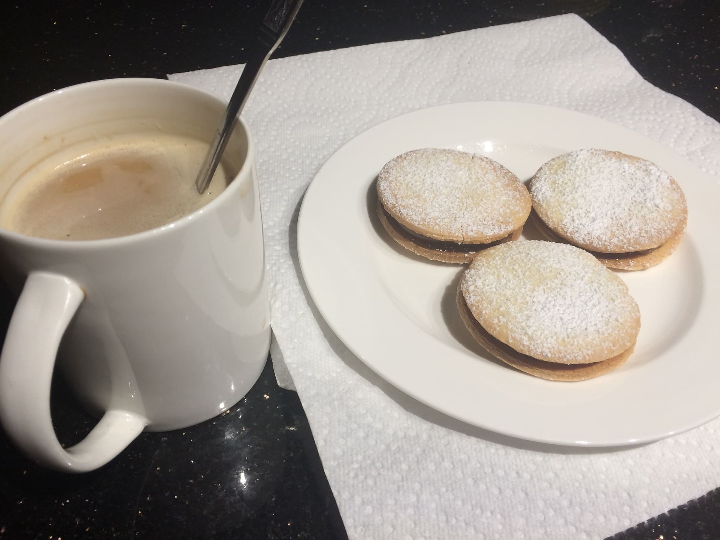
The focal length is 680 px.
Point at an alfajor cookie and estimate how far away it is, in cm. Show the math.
Pixel: (549, 309)
Edges: (461, 279), (634, 340)
Span in the image = √((634 − 461)² + (340 − 279)²) = 183 px
True span ≈ 6.6 cm
Distance = focal length × true span ÷ span in the image = 680 × 6.6 ÷ 183 = 24.5 cm
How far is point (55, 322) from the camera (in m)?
0.165
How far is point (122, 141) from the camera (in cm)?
22.1
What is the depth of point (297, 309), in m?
0.251
